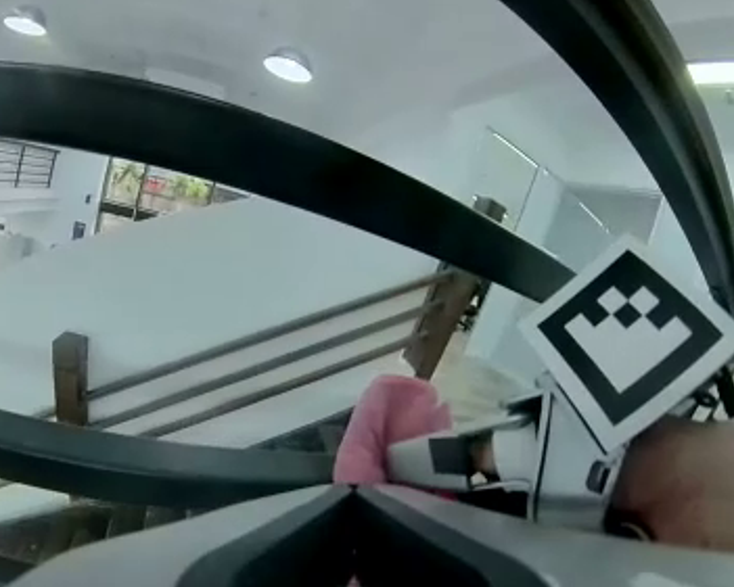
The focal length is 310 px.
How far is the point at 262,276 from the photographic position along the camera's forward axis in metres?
1.43

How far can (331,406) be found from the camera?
1.68m

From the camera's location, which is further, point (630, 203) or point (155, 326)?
point (630, 203)

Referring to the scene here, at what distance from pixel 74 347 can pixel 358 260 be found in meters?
1.42

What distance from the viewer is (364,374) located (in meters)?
1.72

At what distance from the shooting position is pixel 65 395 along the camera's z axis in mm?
1099

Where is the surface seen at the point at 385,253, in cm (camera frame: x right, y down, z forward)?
(9.6, -20.5, 162.5)

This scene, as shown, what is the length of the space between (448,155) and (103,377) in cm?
284.4

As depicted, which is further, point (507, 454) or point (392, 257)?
point (392, 257)

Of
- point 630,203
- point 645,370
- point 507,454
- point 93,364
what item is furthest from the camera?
point 630,203

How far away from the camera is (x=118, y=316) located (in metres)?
1.22

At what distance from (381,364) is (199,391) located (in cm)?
98.8

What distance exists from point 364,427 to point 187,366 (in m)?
1.47

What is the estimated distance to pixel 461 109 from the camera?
7.633ft

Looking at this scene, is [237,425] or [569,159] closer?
[237,425]

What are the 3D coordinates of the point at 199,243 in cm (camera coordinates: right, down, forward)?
(-73.4, -23.8, 130.4)

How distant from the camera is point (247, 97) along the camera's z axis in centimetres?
474.7

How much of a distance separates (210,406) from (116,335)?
1.935 ft

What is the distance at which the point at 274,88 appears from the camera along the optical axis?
184.25 inches

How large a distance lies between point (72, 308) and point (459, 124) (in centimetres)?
294.7

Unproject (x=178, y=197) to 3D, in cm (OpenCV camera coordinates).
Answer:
(-372.6, -202.8, 574.0)

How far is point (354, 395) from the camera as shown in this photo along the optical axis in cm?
171.8

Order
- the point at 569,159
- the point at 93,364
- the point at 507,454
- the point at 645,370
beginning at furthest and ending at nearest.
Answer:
the point at 569,159 → the point at 93,364 → the point at 507,454 → the point at 645,370
